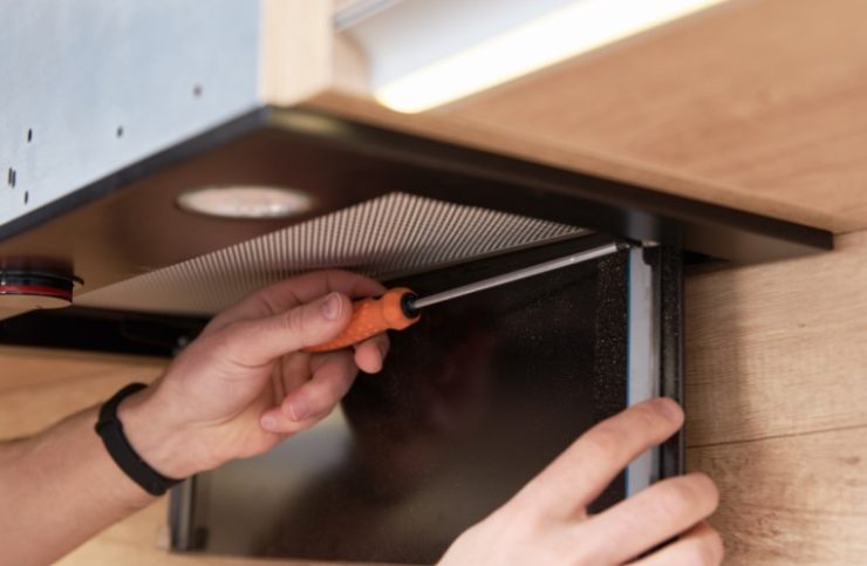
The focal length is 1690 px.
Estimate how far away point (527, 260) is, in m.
0.911
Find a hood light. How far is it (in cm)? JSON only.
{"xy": [245, 202], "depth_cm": 76.6}
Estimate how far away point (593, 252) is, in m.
0.858
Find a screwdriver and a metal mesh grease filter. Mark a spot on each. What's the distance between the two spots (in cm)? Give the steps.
Screwdriver: at (411, 305), depth ≈ 93.4 cm
Metal mesh grease filter: at (332, 245), depth ≈ 90.6 cm
Difference in the image plane ≈ 5.3 cm
Depth difference = 93.4 − 90.6 = 2.8 cm
Distance = √(difference in the image plane² + depth difference²) = √(5.3² + 2.8²) = 6.0 cm
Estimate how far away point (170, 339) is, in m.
1.249
